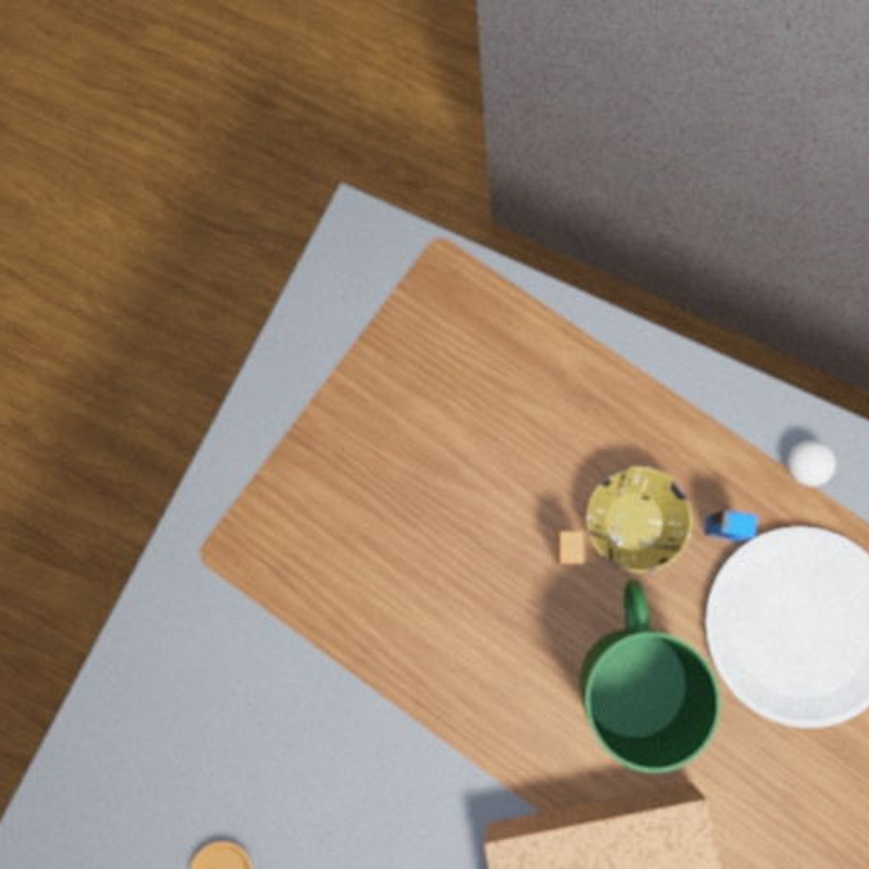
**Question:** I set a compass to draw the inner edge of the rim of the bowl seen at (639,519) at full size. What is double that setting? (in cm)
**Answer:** about 8.2 cm

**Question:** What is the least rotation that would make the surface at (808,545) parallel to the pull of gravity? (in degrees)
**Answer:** about 60°

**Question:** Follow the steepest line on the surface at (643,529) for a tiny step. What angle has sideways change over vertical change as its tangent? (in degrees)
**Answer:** about 90°

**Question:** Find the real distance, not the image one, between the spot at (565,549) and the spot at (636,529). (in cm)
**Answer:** about 8.4 cm

